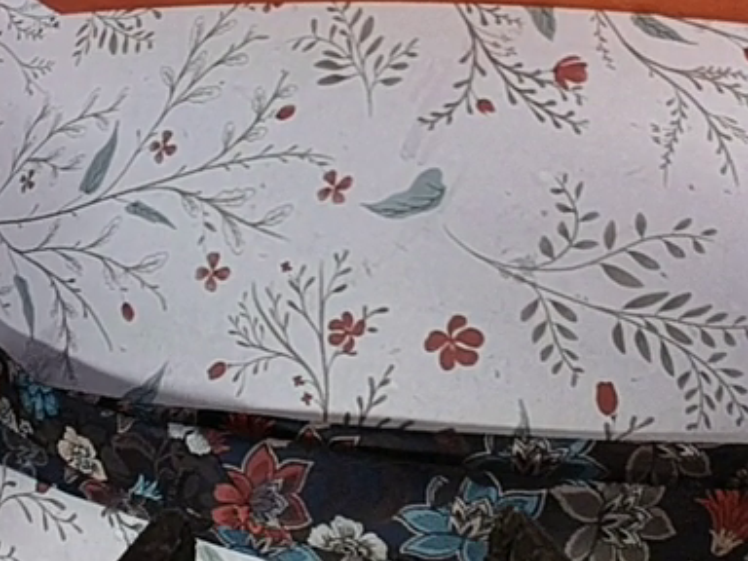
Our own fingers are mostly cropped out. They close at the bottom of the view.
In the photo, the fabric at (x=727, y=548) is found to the right of the gripper.
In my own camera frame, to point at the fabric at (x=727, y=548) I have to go down.
